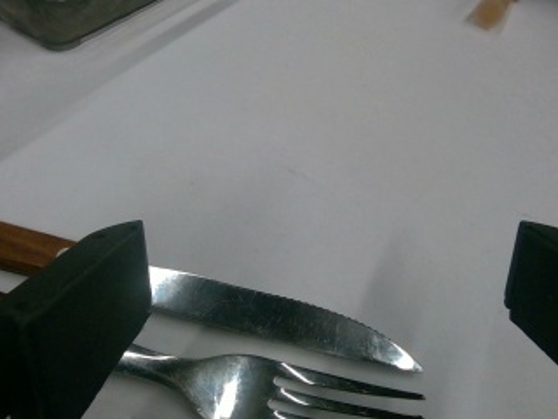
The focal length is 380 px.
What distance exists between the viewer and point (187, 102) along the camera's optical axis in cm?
18.3

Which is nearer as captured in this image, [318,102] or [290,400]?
[290,400]

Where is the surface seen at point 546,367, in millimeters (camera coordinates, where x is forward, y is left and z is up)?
(130, -95, -56)

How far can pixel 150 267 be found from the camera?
129 millimetres

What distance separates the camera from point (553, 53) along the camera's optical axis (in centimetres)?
26.9

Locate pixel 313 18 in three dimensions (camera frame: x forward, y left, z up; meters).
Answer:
(0.245, -0.022, 0.124)

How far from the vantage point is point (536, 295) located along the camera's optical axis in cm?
7.8

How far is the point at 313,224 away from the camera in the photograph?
0.498 feet

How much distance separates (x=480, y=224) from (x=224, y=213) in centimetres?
11.2

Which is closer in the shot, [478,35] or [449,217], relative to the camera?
[449,217]

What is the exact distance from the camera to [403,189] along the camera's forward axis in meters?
0.170

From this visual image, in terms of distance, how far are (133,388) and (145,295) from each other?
1.69 inches

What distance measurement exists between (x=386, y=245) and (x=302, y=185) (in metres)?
0.043

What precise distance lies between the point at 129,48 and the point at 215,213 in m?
0.113

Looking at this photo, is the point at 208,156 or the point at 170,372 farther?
the point at 208,156

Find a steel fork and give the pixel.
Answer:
(255, 384)

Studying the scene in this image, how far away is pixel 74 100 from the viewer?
17.2cm

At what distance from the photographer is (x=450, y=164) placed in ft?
0.602

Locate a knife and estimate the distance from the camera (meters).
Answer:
[272, 315], 0.125 meters
